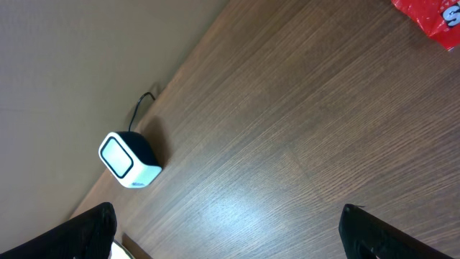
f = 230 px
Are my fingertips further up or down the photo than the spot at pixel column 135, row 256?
In the photo, the fingertips appear further up.

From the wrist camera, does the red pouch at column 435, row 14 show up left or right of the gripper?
My answer: right.

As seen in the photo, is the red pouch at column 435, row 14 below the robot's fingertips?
No.

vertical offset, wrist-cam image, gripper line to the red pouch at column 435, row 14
Go 8.0 cm up.

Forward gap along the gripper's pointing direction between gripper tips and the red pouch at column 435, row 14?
I'd say 21.7 cm.

